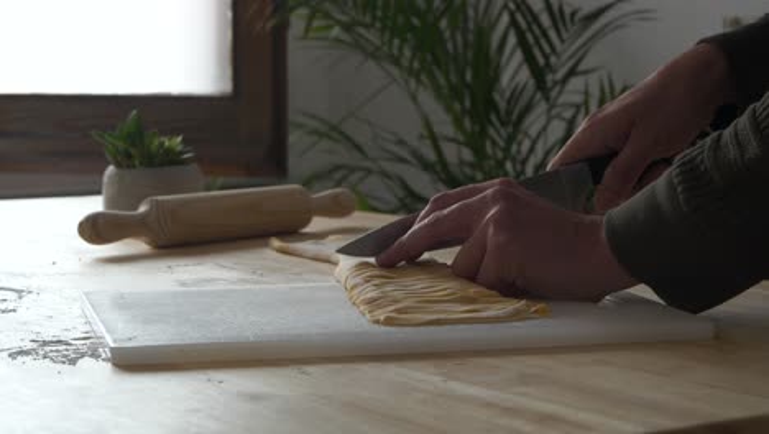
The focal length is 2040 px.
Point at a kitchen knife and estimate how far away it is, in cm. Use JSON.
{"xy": [541, 184], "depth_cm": 160.3}
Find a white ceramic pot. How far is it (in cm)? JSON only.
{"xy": [147, 184], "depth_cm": 198.5}
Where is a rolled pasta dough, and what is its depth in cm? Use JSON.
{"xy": [414, 291], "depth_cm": 146.8}
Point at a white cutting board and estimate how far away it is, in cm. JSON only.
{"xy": [345, 327], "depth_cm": 137.1}
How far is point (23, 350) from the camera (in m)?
1.35
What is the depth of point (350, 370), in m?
1.30
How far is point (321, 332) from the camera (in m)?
1.35
